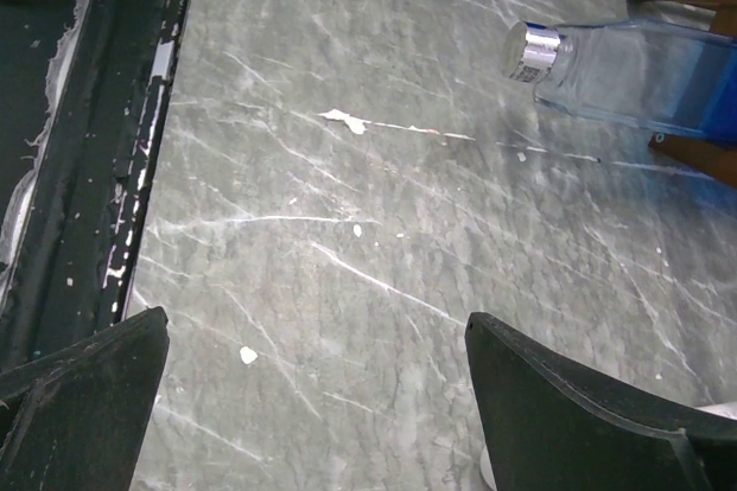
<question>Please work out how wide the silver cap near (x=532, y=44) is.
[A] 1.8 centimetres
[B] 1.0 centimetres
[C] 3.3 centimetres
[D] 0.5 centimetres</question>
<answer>C</answer>
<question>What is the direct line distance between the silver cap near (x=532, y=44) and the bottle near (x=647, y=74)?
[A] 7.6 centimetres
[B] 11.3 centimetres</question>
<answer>A</answer>
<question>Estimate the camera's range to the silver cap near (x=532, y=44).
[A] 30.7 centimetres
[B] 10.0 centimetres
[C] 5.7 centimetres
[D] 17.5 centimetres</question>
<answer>A</answer>
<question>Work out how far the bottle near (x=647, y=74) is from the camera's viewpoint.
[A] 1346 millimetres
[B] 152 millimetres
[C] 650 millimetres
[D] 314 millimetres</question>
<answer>D</answer>
